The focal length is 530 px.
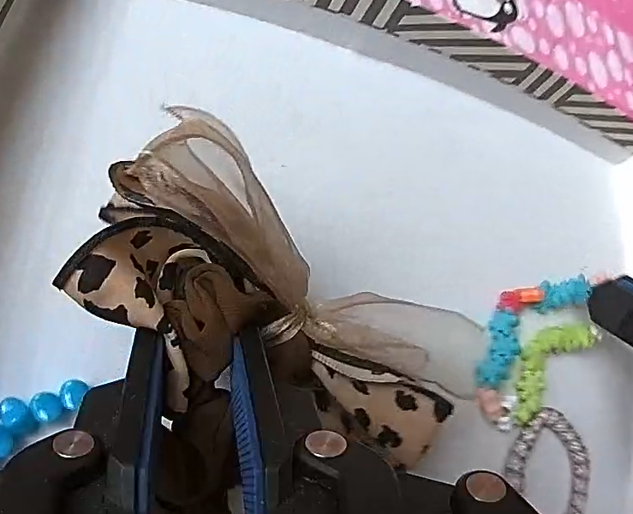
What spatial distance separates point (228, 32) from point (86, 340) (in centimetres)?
13.0

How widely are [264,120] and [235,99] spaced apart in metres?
0.01

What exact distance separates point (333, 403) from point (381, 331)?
0.02 m

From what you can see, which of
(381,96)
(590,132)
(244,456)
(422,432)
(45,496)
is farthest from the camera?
(590,132)

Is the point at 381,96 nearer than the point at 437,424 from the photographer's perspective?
No

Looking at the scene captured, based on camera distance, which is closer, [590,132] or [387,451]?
[387,451]

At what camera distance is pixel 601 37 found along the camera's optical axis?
312 mm

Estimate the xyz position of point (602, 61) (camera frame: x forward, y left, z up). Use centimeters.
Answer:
(30.9, -20.5, 12.5)

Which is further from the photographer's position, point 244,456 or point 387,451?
point 387,451

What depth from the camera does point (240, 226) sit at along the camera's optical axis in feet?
0.43

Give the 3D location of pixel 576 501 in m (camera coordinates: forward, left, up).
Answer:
(0.199, -0.123, -0.108)

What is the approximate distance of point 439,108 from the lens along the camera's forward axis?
22.7cm

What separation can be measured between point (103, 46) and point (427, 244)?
0.14 m

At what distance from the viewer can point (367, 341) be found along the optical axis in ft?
0.45

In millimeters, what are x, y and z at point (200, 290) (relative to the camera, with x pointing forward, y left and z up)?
(121, 27, -8)

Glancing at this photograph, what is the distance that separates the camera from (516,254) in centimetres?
22.0

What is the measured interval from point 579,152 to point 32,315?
0.900 ft

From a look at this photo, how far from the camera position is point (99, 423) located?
0.08m

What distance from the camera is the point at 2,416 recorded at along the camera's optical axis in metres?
0.12

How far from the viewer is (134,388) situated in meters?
0.09

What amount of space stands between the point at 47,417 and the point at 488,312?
0.533 ft

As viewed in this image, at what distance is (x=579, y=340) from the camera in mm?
217

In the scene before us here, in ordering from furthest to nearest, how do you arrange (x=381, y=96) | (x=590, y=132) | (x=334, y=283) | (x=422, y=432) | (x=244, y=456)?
(x=590, y=132) → (x=381, y=96) → (x=334, y=283) → (x=422, y=432) → (x=244, y=456)
